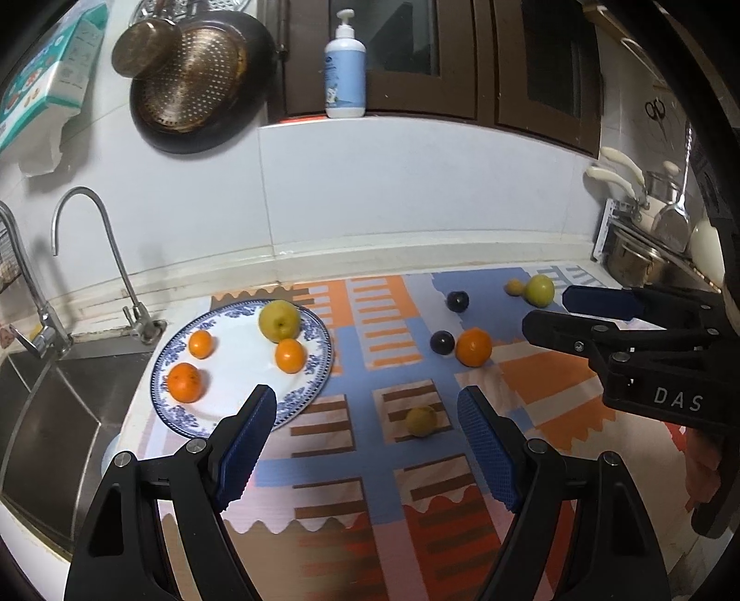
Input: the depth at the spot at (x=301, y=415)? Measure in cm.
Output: 24.5 cm
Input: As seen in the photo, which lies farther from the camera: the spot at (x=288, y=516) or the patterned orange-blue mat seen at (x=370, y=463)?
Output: the patterned orange-blue mat seen at (x=370, y=463)
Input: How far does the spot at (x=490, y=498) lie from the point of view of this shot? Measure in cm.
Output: 17.1 cm
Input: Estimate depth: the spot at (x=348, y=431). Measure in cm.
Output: 23.2 cm
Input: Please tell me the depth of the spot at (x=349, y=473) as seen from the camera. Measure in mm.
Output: 199 mm
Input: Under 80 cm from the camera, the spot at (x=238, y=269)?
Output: yep
